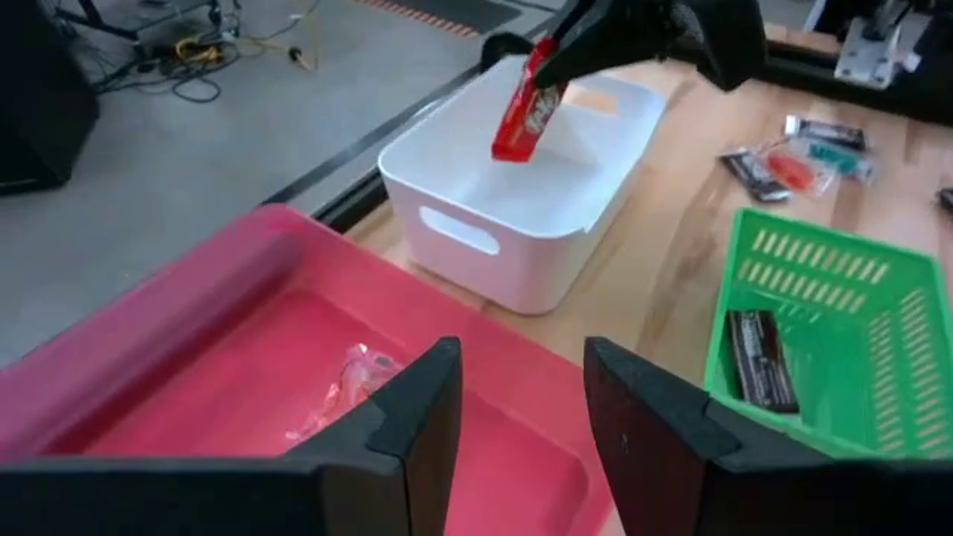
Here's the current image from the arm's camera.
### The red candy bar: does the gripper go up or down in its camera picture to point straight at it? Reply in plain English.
It's up.

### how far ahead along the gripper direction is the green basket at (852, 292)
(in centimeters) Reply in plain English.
18.9 cm in the pointing direction.

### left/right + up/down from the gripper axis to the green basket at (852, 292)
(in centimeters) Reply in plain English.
Go 22.9 cm right and 6.2 cm down.

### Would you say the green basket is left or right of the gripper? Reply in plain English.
Should be right.

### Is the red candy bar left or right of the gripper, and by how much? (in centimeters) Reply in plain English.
Roughly 2.4 cm right for the red candy bar.

